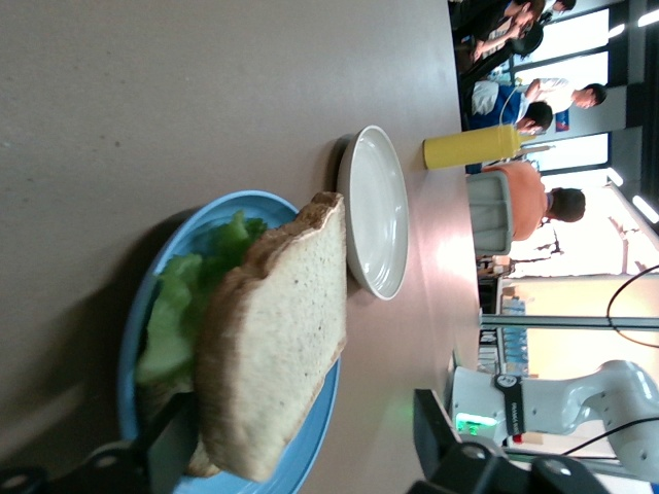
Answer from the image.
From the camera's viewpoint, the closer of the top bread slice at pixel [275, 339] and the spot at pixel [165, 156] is the top bread slice at pixel [275, 339].
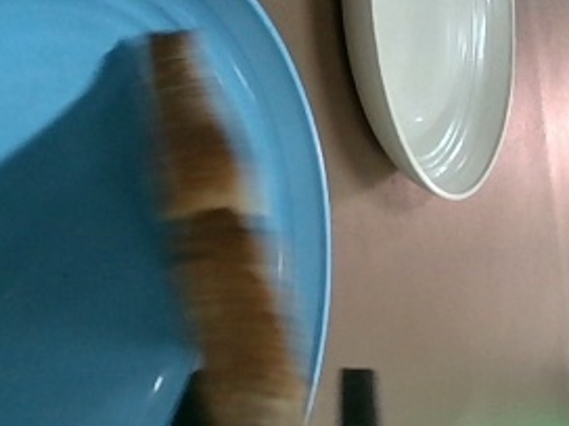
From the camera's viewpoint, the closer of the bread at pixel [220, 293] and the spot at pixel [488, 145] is the bread at pixel [220, 293].
